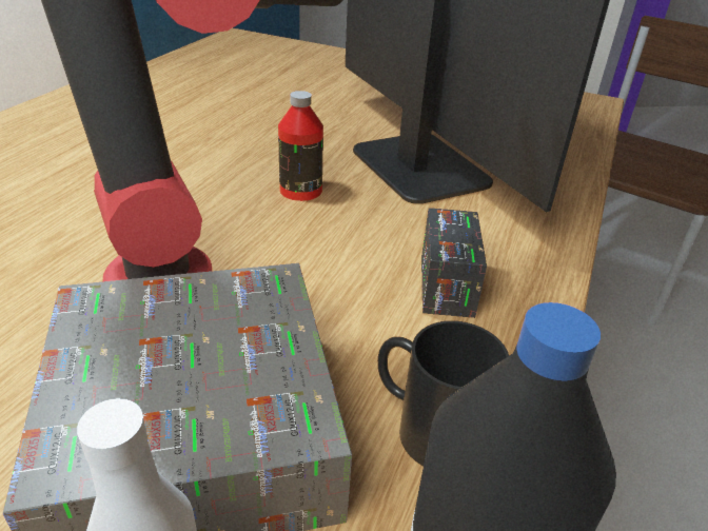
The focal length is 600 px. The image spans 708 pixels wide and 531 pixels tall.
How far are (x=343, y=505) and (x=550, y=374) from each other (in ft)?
0.99

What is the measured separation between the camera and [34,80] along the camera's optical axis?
1.19 metres

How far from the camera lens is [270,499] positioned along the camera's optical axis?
0.46 metres

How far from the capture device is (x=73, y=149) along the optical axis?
1.03m

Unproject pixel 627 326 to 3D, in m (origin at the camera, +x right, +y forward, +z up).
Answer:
(0.914, 2.015, -0.202)

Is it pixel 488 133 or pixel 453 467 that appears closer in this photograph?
pixel 453 467

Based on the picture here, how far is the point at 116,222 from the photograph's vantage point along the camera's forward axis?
603 mm

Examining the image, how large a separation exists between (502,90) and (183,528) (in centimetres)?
66.6

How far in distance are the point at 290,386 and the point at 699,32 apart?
1983 mm

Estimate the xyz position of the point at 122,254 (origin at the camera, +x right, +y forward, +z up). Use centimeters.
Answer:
(-24.0, 62.6, 1.2)

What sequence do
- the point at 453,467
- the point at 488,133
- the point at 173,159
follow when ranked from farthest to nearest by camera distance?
the point at 173,159 > the point at 488,133 > the point at 453,467

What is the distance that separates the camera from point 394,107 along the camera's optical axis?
49.45 inches

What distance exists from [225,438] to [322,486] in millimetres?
83

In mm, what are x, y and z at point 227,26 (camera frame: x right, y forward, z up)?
(-106, 503, 199)

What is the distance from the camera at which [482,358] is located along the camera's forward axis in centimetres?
55.8

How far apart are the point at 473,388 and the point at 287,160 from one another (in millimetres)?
667

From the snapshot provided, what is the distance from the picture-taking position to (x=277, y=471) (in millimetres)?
441

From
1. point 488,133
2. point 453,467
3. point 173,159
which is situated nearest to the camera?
point 453,467

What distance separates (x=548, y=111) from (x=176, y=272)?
484 mm

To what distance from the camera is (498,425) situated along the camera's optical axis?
0.846 feet

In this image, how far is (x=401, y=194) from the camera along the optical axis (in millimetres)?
945
